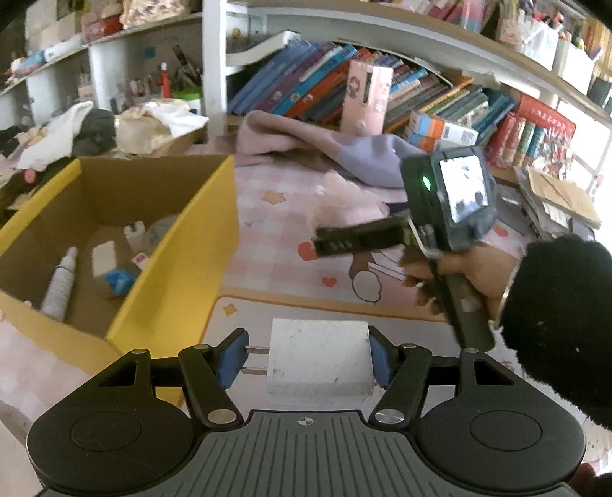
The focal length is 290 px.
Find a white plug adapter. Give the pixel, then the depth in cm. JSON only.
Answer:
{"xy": [319, 359], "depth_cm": 12.1}

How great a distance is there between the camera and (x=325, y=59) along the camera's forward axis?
47.8cm

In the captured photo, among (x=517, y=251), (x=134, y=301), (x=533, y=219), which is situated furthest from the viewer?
(x=533, y=219)

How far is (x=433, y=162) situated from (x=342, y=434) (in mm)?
197

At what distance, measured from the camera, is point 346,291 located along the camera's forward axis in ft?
1.019

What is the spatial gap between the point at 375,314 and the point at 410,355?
0.205m

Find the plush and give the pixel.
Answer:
(344, 203)

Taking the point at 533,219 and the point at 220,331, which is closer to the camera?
the point at 220,331

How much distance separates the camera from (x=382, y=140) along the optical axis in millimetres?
454

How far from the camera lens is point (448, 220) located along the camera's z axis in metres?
0.202

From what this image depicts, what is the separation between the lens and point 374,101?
45.8 cm

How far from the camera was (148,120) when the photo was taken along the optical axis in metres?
0.367

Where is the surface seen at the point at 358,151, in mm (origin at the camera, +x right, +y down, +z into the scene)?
(85, -187, 442)

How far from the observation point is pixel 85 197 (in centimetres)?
30.3

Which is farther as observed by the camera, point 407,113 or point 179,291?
point 407,113

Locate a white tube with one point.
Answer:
(59, 283)

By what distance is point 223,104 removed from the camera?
50.4cm

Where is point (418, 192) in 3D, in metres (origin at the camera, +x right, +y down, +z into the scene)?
(0.088, -0.057, 0.209)

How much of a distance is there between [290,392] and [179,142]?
55.2 cm

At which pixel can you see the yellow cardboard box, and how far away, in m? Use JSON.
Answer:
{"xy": [180, 275], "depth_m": 0.199}

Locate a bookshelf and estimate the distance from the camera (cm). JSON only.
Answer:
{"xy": [306, 80], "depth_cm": 51.8}

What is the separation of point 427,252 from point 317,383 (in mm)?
150

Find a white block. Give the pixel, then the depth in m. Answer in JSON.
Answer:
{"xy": [103, 258], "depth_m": 0.255}
